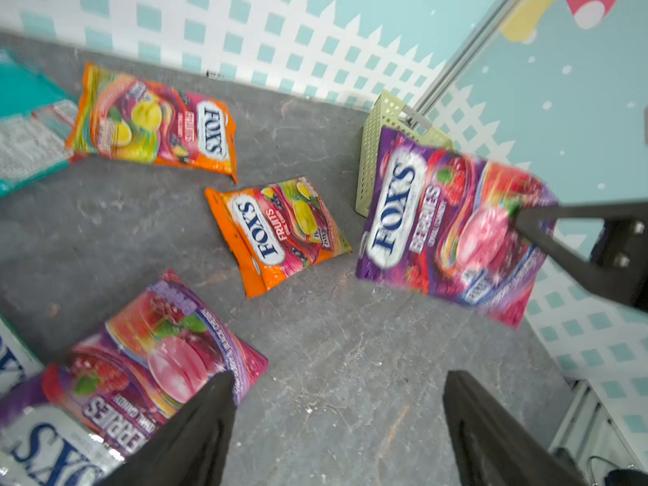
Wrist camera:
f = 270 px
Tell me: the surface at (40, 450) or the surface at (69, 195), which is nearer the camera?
The surface at (40, 450)
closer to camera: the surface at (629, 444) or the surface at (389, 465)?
The surface at (389, 465)
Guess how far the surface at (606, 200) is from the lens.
49.9 centimeters
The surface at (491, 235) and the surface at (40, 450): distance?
32.5 centimeters
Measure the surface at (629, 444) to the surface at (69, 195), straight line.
97.9 centimeters
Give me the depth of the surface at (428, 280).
21.3 centimeters
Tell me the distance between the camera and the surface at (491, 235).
20.0 centimeters
